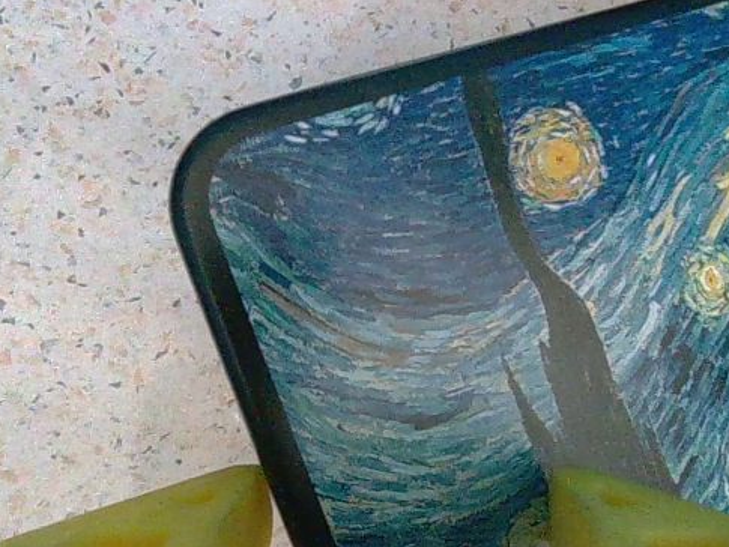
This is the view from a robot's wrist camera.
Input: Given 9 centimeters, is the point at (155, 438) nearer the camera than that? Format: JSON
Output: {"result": false}
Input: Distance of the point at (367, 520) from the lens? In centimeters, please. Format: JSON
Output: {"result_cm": 8.5}
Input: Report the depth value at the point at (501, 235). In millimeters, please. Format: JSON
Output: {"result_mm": 92}
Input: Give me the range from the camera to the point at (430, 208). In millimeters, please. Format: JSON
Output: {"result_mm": 90}
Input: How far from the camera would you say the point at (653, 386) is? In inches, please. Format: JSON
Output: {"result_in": 3.7}
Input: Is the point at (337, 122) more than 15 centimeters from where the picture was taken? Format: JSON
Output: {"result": false}
